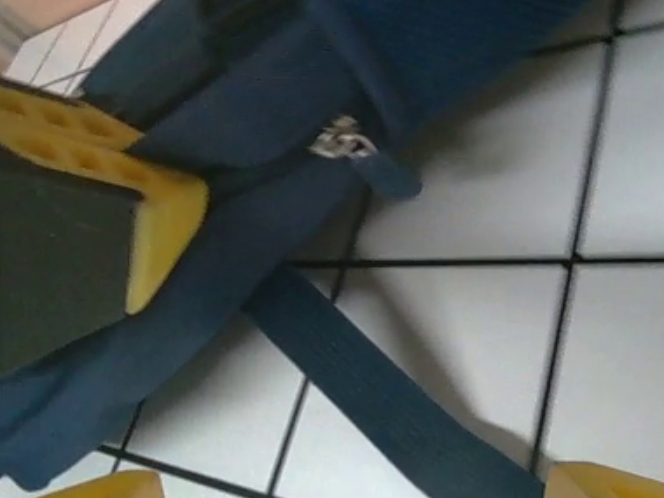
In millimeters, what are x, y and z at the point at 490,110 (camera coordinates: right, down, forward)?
(66, -58, 288)

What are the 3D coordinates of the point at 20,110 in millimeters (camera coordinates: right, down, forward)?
(-77, -34, 171)

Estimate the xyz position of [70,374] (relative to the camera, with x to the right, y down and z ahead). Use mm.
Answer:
(-89, 43, 235)

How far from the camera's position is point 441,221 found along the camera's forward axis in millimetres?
275

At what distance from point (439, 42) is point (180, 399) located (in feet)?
0.665

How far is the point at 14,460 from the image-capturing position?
25.9 cm

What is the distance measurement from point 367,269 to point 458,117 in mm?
77

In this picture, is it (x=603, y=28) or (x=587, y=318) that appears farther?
(x=603, y=28)

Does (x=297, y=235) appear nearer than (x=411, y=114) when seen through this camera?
No

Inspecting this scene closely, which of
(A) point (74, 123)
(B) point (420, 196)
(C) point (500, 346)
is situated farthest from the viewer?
(B) point (420, 196)

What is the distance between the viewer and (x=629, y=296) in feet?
0.699

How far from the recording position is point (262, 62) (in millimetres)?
183

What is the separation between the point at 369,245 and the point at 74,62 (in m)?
0.476

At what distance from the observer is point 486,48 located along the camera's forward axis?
0.204 meters

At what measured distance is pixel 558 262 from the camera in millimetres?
234

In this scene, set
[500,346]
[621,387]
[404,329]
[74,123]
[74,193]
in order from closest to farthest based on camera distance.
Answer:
[74,193] → [74,123] → [621,387] → [500,346] → [404,329]

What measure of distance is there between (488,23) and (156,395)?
22.8cm

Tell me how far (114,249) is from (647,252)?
0.160m

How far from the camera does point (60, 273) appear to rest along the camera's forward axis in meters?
0.157

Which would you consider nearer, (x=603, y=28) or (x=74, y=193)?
(x=74, y=193)

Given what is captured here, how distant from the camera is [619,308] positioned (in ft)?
0.699

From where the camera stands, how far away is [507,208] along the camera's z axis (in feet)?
0.846
